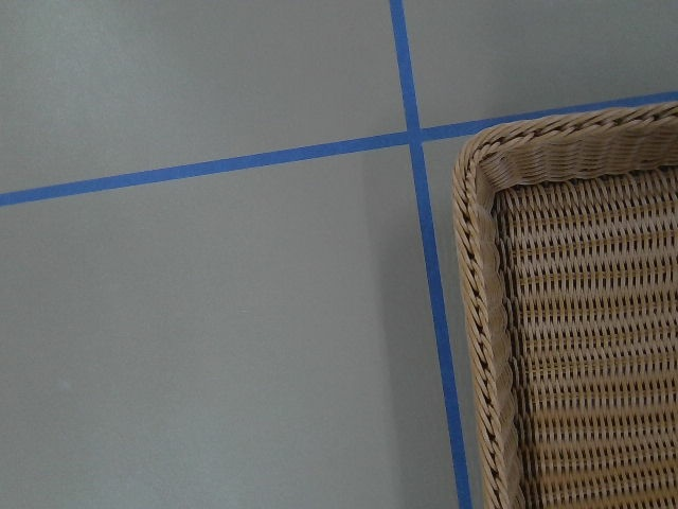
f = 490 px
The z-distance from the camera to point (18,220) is 40.2 centimetres.
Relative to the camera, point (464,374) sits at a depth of 37.0 centimetres.
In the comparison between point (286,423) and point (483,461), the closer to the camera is point (483,461).
